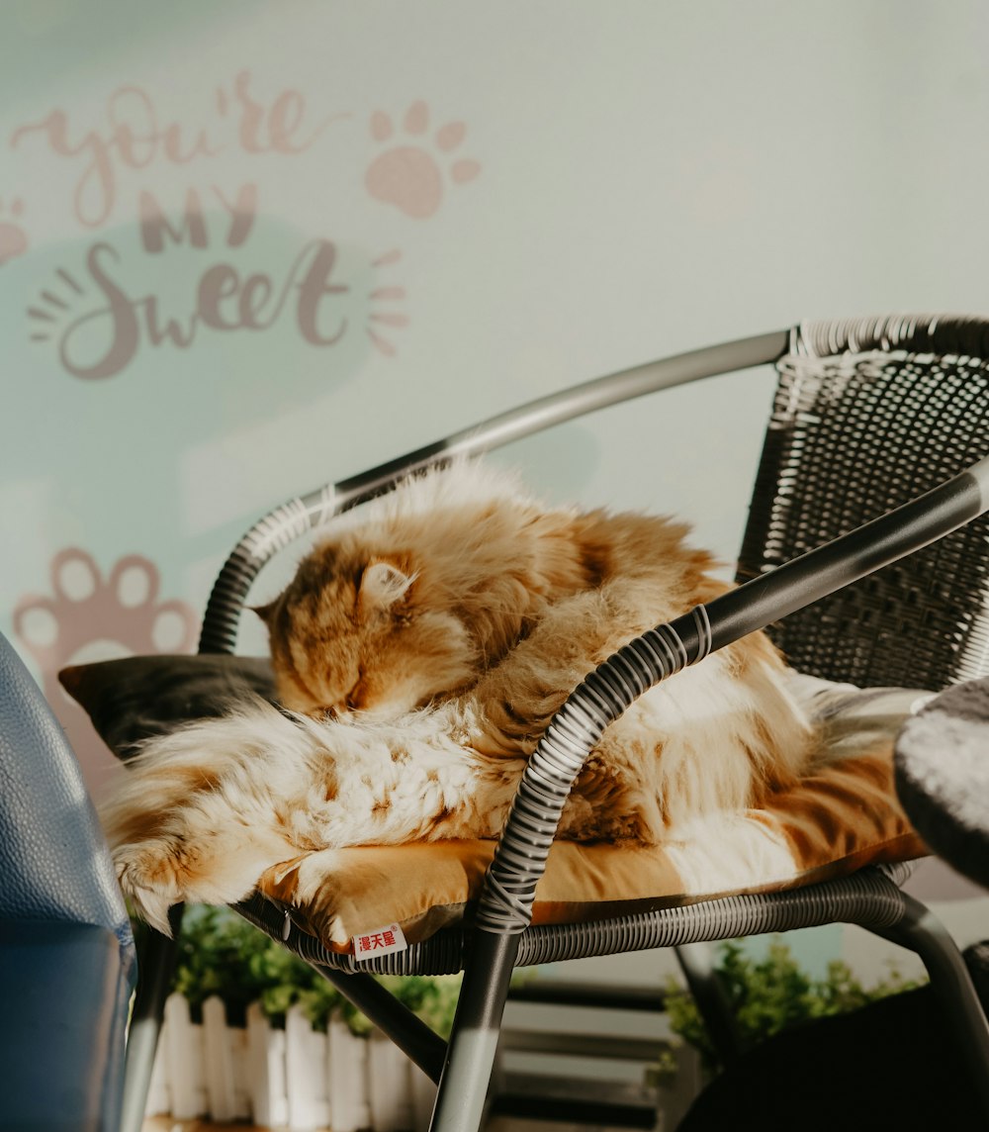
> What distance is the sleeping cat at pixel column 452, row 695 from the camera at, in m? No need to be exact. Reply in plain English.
From where the picture was taken, the sleeping cat at pixel column 452, row 695 is about 0.98 m away.
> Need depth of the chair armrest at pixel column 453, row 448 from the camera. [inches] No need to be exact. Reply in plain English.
In camera coordinates, the chair armrest at pixel column 453, row 448 has a depth of 47 in.
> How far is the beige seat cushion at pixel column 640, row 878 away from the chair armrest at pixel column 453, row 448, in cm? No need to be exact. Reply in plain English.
The distance of the beige seat cushion at pixel column 640, row 878 from the chair armrest at pixel column 453, row 448 is about 43 cm.
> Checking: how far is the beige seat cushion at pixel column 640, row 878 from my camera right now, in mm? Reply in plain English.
The camera sees the beige seat cushion at pixel column 640, row 878 at a depth of 875 mm.
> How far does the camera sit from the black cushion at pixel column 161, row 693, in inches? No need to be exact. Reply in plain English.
Measured from the camera, the black cushion at pixel column 161, row 693 is 43 in away.
